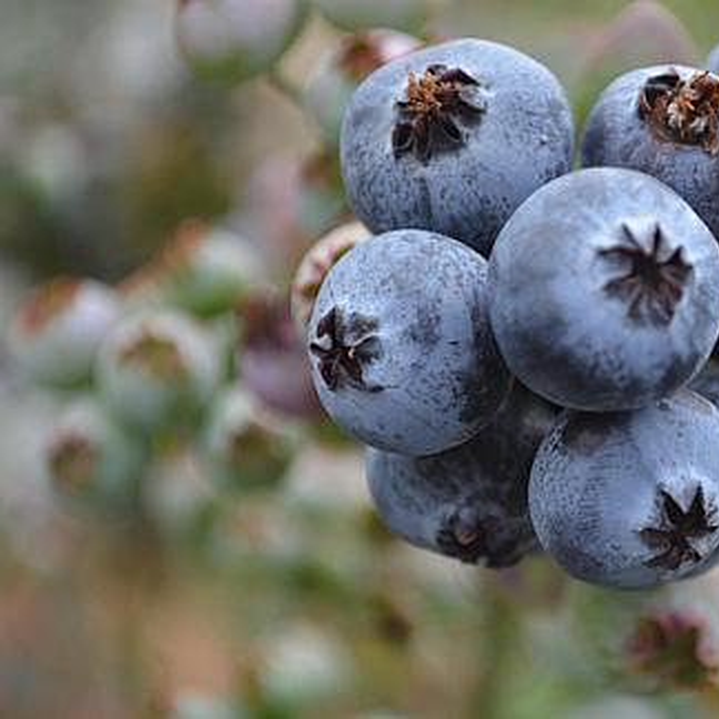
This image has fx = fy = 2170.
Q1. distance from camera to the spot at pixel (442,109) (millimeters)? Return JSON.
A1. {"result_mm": 148}

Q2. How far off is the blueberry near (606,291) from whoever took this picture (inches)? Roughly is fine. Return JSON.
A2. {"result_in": 5}

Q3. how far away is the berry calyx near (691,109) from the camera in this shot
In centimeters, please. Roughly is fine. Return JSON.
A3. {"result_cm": 15}

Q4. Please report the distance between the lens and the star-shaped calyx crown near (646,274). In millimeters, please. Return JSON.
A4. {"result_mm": 138}

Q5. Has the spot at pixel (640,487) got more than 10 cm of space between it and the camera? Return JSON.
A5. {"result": true}

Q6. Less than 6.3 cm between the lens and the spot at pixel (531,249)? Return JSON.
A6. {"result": false}

